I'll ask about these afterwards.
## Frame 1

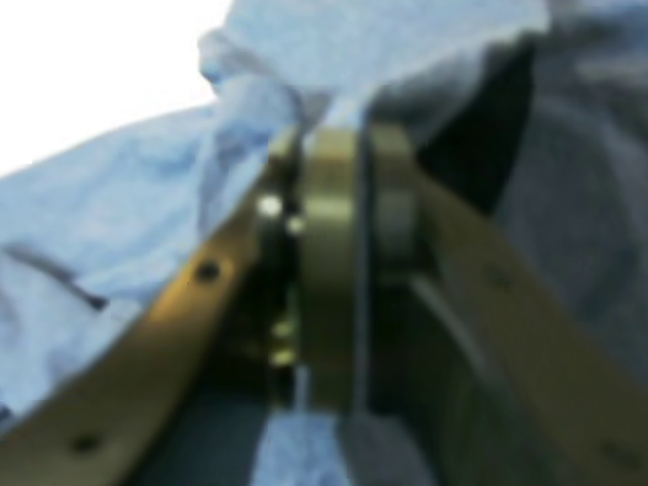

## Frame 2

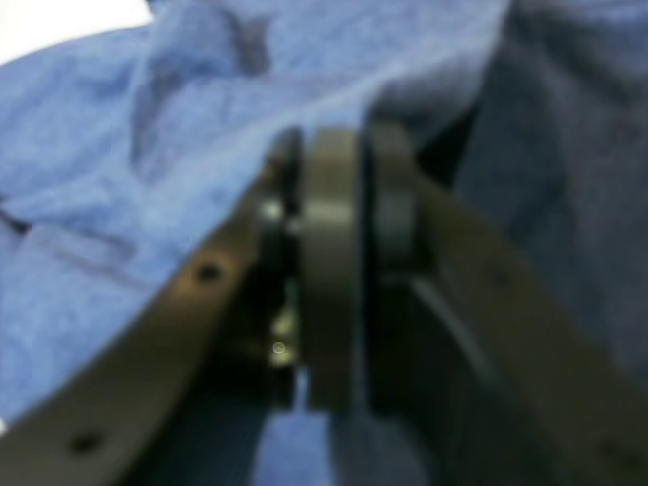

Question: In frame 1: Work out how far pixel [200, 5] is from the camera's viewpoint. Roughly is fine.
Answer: about 0.35 m

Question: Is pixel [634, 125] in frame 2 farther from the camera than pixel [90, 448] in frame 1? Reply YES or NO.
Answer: YES

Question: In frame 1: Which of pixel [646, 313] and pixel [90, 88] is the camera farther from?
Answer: pixel [90, 88]

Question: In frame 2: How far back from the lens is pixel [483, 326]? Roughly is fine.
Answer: about 0.07 m

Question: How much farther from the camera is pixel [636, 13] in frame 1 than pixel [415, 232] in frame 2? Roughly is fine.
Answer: 0.10 m

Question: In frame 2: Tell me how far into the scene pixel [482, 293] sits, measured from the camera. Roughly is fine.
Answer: about 0.08 m

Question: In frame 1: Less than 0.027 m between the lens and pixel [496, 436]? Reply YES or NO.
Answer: NO

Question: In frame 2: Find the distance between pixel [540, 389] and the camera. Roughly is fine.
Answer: about 0.06 m

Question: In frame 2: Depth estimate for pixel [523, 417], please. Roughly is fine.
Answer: about 0.06 m

